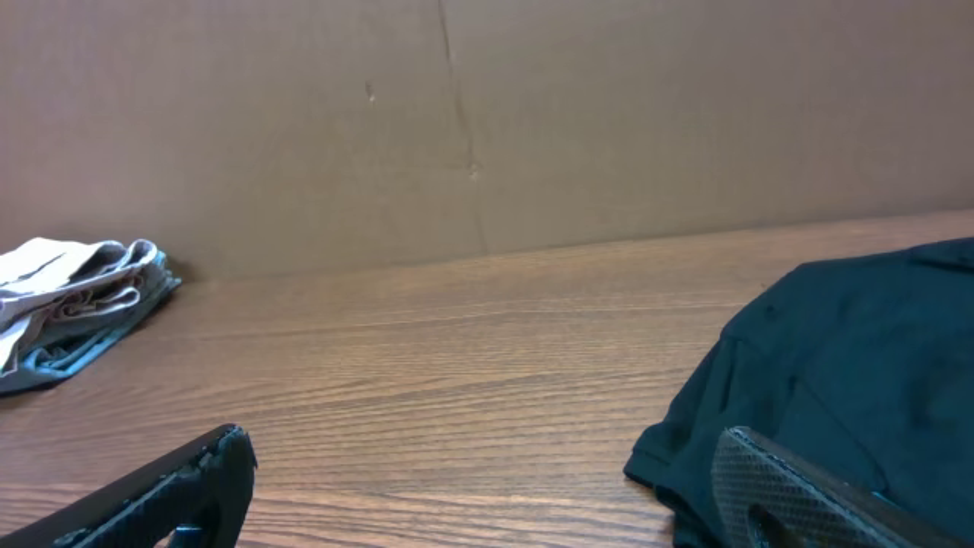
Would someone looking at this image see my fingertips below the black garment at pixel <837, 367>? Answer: yes
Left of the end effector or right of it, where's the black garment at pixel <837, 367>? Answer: right
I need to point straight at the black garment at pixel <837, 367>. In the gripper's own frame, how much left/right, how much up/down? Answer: 0.23 metres to the right, 0.12 metres down
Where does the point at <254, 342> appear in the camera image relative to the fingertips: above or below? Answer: above
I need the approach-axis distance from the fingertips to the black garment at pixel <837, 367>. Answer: about 0.19 metres
